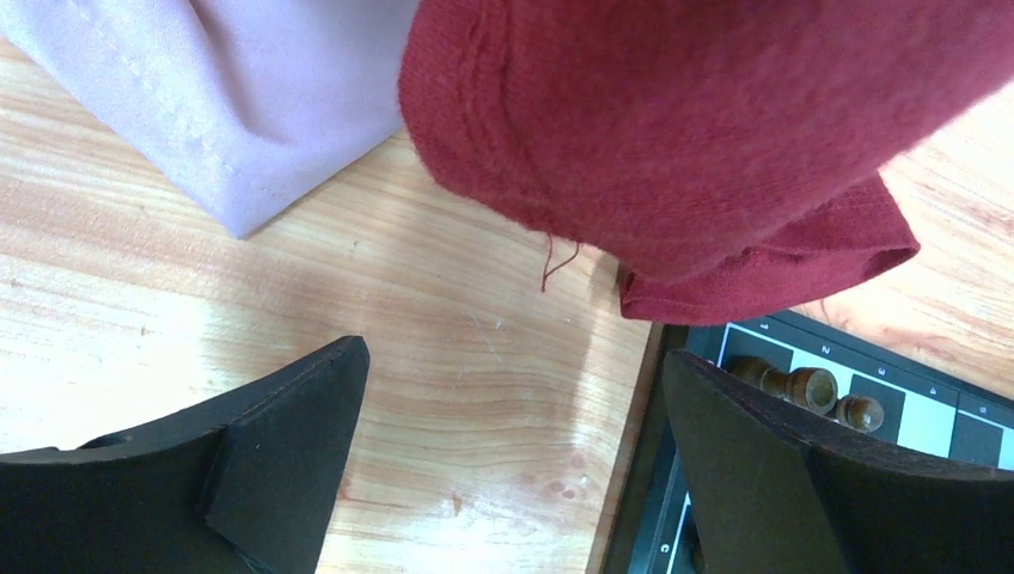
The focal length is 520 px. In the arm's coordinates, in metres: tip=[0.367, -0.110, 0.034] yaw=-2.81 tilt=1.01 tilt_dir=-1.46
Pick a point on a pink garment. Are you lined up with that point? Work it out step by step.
Pink garment: at (244, 89)
Going straight down, the gripper lands at: (491, 354)
Offset right in the picture ≈ -0.076 m
Offset up in the picture ≈ 0.069 m
Picture right, in the arm's axes = (cos(yaw), sin(yaw)) = (cos(-2.81), sin(-2.81)) = (-0.946, -0.326)
Picture up, in the arm's axes = (-sin(yaw), cos(yaw)) = (0.326, -0.946)
Move = offset right × picture right + offset up × picture up = -0.076 × (-0.946, -0.326) + 0.069 × (0.326, -0.946) = (0.094, -0.040) m
New position = tip + move = (0.367, -0.110) + (0.094, -0.040) = (0.461, -0.150) m
Distance to move = √(0.094² + (-0.040)²) = 0.102 m
Lined up (within 0.02 m)? 0.102 ≥ 0.02, so no
